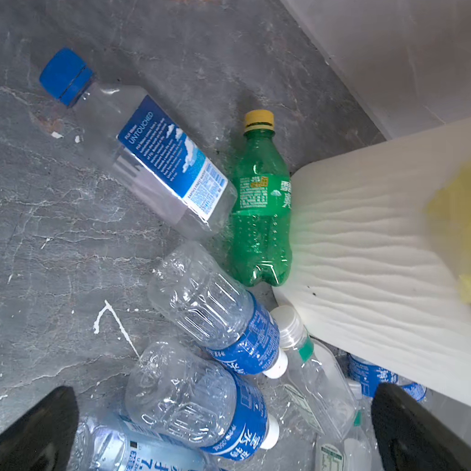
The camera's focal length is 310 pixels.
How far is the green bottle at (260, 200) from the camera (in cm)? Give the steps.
Actual size ~ 15.4 cm
Edges: (259, 110), (261, 278)
Size in pixels = sqrt((261 - 259)**2 + (278 - 110)**2) = 168 px
Distance = focal length * actual size / size in pixels = 310 * 15.4 / 168 = 28.4 cm
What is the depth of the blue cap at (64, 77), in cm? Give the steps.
Actual size ~ 3.0 cm
Edges: (51, 95), (80, 57)
Size in pixels = sqrt((80 - 51)**2 + (95 - 57)**2) = 48 px
Distance = focal length * actual size / size in pixels = 310 * 3.0 / 48 = 19.4 cm
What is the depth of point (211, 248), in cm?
31.4
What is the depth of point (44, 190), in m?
0.23
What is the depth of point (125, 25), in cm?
26.0
